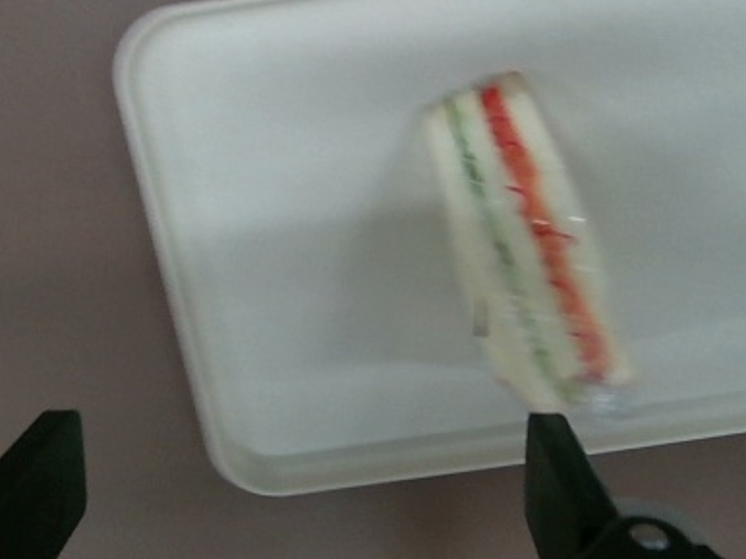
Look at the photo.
A ruler laid along the sandwich near (526,248) would read about 15 cm.
The width across the sandwich near (526,248) works out to 6 cm.
The cream tray near (306,149) sits 36 cm from the camera.
